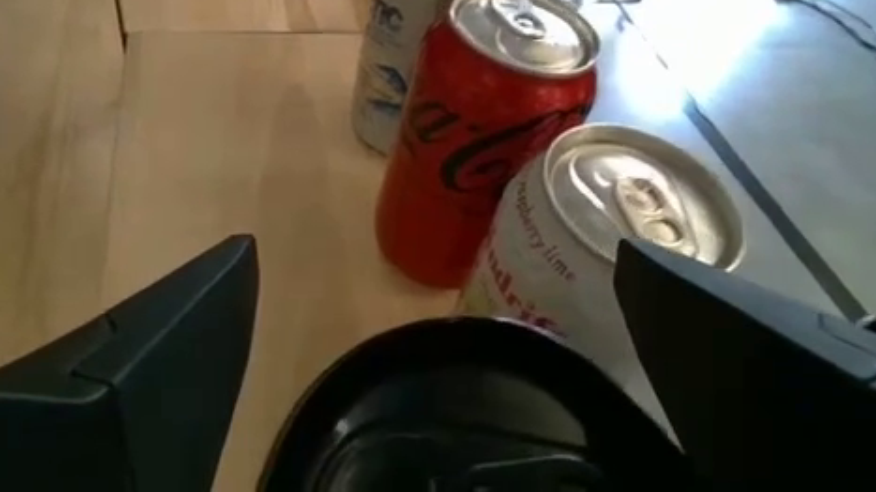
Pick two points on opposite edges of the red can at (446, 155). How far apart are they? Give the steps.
True span ≈ 12.8 cm
Endpoints: (381, 246), (560, 0)
Span in the image = √((560 − 381)² + (246 − 0)²) = 304 px
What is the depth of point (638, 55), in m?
2.20
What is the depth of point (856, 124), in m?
2.11
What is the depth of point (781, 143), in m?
1.95
